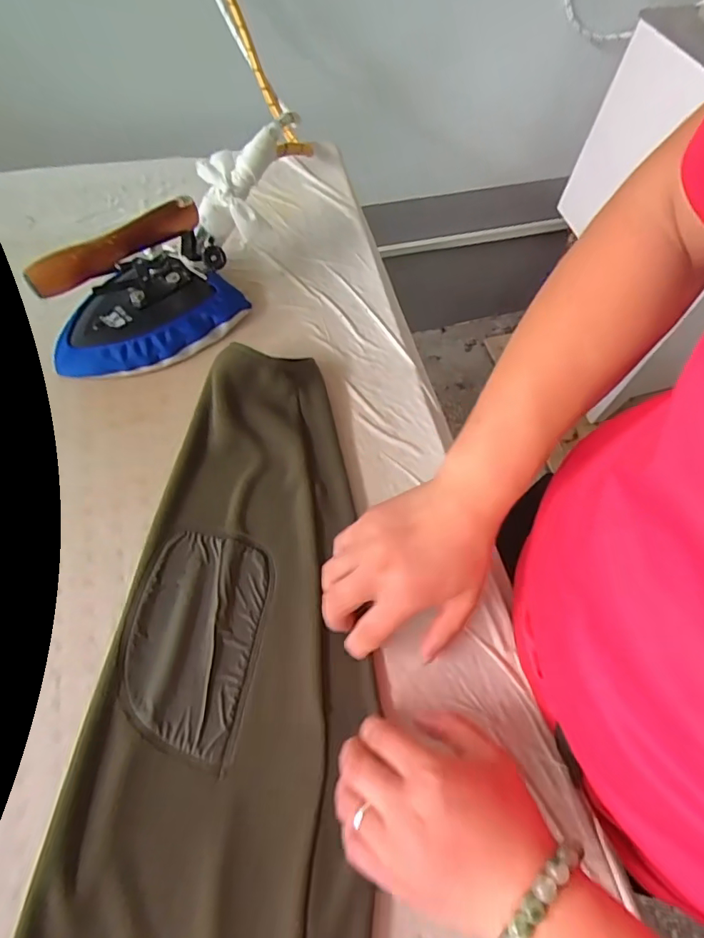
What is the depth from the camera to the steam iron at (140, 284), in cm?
51.3
